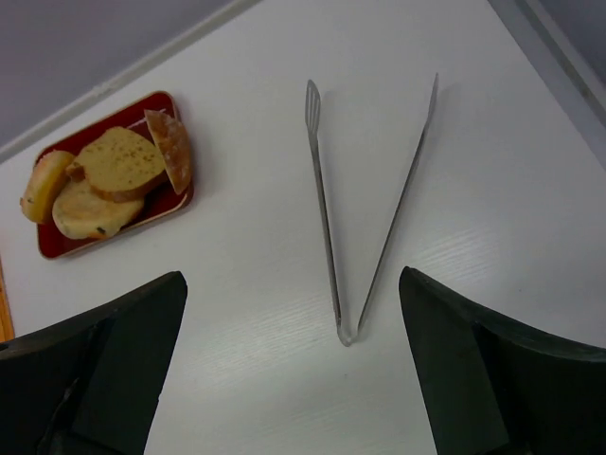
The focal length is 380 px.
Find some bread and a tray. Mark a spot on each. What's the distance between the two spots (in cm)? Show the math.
Bread: pixel (47, 180), depth ≈ 42.5 cm
Tray: pixel (163, 203), depth ≈ 44.6 cm
Difference in the image plane ≈ 12.9 cm
Depth difference = 44.6 - 42.5 = 2.1 cm
Total distance = √(difference in the image plane² + depth difference²) = √(12.9² + 2.1²) = 13.1 cm
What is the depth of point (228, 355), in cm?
39.4
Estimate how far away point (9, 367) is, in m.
0.062
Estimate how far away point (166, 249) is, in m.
0.445
